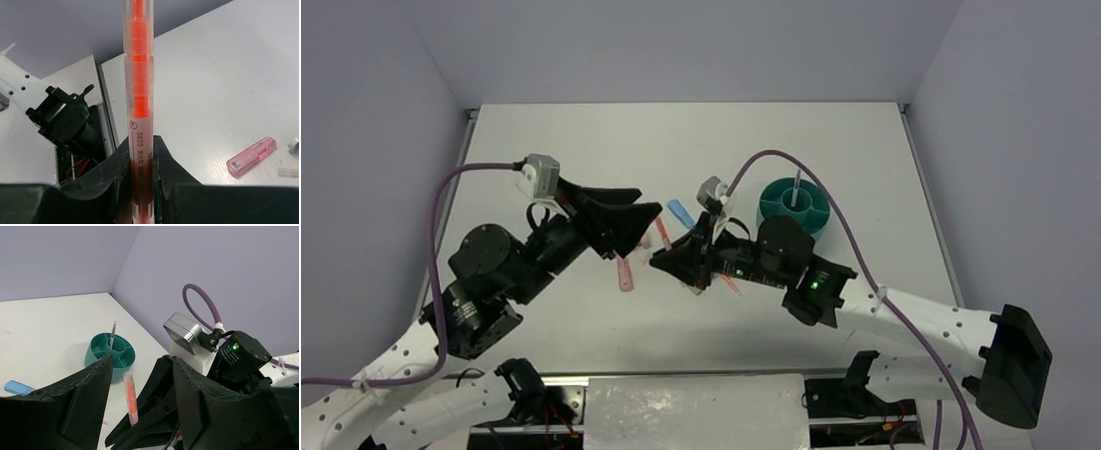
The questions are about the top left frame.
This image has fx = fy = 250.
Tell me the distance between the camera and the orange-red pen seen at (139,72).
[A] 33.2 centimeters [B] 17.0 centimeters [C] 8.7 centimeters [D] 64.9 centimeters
C
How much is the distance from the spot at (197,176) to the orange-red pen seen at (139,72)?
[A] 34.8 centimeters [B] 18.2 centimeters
A
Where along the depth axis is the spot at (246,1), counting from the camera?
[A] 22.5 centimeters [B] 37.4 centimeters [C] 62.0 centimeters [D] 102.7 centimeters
C
